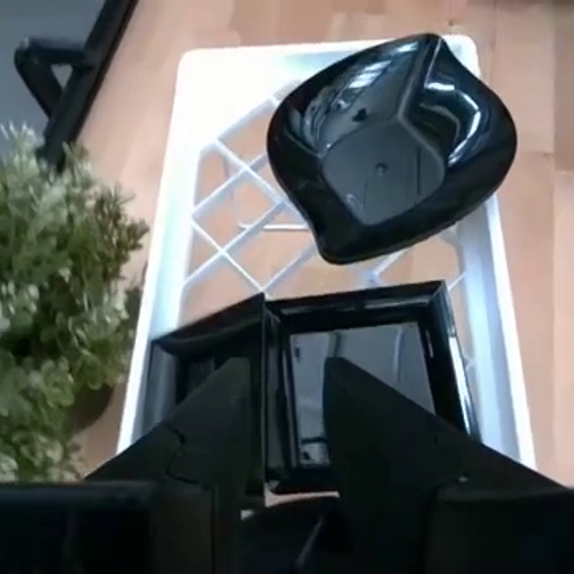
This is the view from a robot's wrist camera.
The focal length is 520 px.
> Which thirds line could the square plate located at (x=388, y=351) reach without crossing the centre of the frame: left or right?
right
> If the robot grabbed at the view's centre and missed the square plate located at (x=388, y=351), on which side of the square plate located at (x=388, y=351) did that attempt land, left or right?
left
